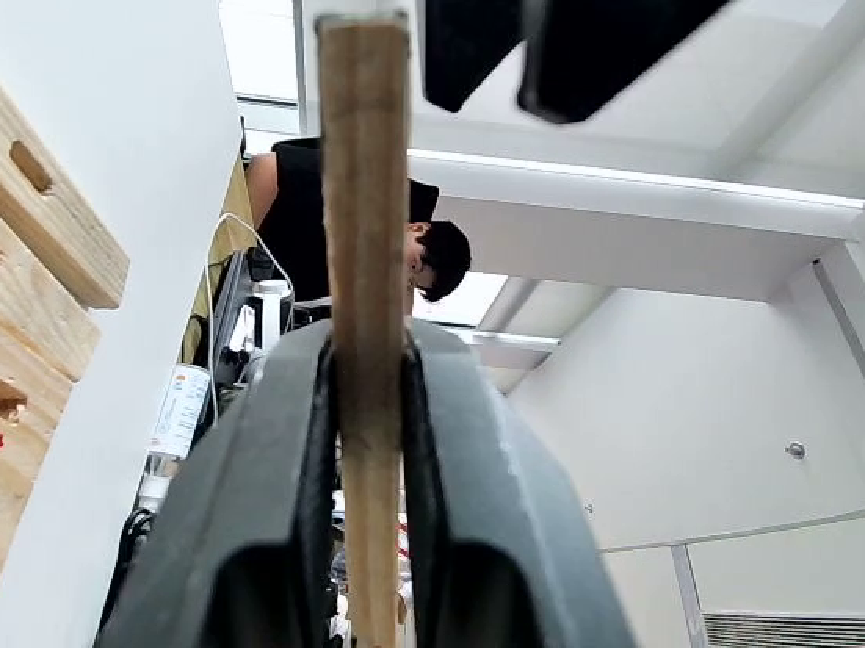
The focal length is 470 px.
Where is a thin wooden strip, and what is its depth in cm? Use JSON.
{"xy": [364, 52], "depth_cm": 6.5}
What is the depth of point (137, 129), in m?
0.350
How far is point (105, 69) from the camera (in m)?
0.302
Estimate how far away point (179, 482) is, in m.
0.061
